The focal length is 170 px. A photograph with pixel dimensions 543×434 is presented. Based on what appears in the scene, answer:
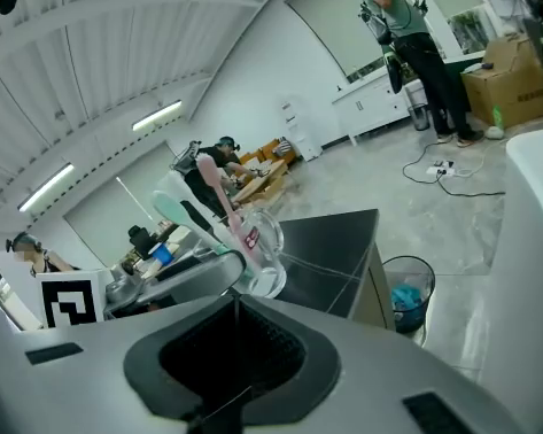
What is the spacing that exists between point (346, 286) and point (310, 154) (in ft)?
10.83

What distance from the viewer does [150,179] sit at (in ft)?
12.66

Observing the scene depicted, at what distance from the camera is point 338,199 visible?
5.842 ft

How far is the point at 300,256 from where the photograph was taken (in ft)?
0.82

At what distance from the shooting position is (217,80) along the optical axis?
3.17m

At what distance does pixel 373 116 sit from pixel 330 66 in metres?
1.15

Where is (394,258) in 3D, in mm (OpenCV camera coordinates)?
(706, 238, 919)

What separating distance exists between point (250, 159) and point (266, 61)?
2.13 meters

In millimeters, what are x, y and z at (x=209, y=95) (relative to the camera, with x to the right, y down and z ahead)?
(-1412, -3002, 3527)

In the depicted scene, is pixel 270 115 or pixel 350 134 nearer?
pixel 350 134

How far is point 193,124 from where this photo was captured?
4394 mm

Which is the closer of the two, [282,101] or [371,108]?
[371,108]

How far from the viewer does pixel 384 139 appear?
7.050ft

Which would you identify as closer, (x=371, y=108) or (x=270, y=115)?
(x=371, y=108)

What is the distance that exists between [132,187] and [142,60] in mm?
3147

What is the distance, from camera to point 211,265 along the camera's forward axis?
0.430 ft

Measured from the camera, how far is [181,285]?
0.395 ft
